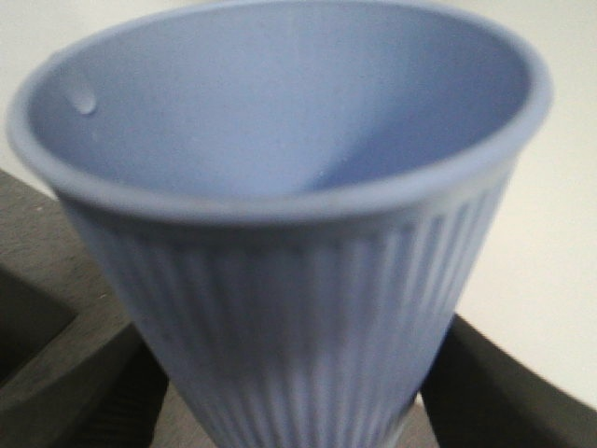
### How much distance separates the camera from the surface at <491, 170>, in meters?
0.055 meters from the camera.

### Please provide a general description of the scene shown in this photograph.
A pale blue, tapered container with a wide open rim dominates the view at close range. Dark, blurred shapes appear on either side of its lower part, and the background consists of a dark greyish surface on the left and a plain whitish area on the right.

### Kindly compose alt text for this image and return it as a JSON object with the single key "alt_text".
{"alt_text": "Close-up of a light blue tapered cup with a wide rim, set against a blurred dark grey and white background."}

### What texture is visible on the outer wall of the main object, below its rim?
The outer wall is covered with narrow vertical ridges.

### Give me the range from the camera to the surface at <249, 322>. [meters]
0.060 meters or so.

### What's the camera depth reading for the pale ribbed cup at <289, 234>, in meters?
Maybe 0.048 meters.

